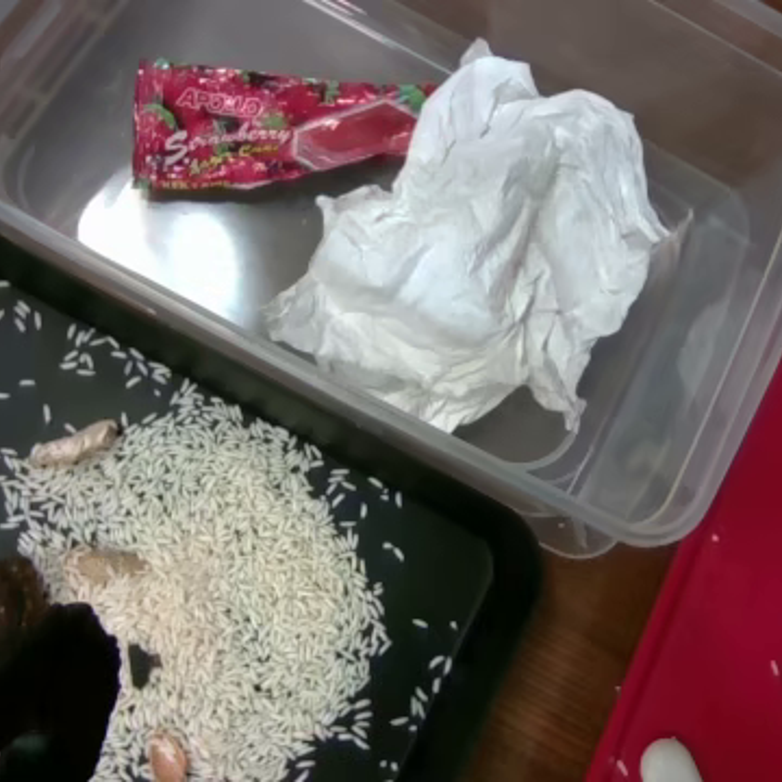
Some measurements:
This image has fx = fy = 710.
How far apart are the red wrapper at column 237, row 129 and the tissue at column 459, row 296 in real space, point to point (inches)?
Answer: roughly 5.0 inches
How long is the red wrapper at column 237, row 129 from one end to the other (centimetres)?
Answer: roughly 11.4 centimetres
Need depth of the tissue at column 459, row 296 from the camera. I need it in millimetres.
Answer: roughly 266 millimetres
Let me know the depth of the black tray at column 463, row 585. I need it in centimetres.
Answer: roughly 28.6 centimetres
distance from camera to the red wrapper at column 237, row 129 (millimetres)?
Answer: roughly 303 millimetres
